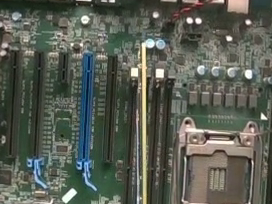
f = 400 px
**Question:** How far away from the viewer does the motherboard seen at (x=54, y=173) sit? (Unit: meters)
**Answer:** About 0.331 m.

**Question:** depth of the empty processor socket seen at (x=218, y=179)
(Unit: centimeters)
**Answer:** About 34.0 cm.

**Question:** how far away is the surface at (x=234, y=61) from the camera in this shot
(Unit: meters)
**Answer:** About 0.346 m.

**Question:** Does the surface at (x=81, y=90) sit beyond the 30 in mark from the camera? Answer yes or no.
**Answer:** No.

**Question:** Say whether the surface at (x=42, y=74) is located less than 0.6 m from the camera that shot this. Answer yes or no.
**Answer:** Yes.

